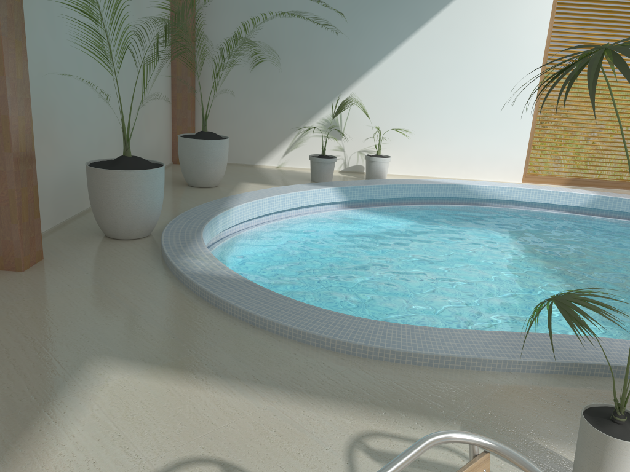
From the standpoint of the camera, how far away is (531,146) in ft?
29.5

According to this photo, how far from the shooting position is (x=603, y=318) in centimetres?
447

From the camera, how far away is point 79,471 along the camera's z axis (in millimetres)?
2069

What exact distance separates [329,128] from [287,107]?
1.08 metres

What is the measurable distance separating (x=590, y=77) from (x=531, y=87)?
25.5 ft

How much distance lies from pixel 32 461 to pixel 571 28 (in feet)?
31.0

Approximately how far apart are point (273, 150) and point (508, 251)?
431 centimetres

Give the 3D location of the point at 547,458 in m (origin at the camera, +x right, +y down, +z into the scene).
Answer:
(0.99, 0.95, 2.31)

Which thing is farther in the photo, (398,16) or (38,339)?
(398,16)

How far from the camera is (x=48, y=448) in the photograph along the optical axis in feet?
7.14

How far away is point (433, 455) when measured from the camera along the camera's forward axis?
2.29 m

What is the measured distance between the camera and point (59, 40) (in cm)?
486

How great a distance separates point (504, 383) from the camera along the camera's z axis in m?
2.88

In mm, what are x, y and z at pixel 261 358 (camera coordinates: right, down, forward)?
(-290, 668, 2971)

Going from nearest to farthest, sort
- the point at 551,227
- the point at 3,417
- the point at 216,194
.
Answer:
the point at 3,417, the point at 216,194, the point at 551,227

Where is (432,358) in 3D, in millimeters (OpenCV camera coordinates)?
(645, 672, 2985)

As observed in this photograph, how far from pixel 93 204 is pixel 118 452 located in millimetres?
2967

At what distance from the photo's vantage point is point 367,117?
8762 mm

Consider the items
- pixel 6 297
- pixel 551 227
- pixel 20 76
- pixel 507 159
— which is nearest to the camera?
pixel 6 297

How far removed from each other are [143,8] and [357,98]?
11.3 ft

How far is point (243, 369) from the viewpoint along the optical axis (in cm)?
285

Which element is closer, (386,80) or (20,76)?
(20,76)

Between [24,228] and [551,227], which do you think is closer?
[24,228]
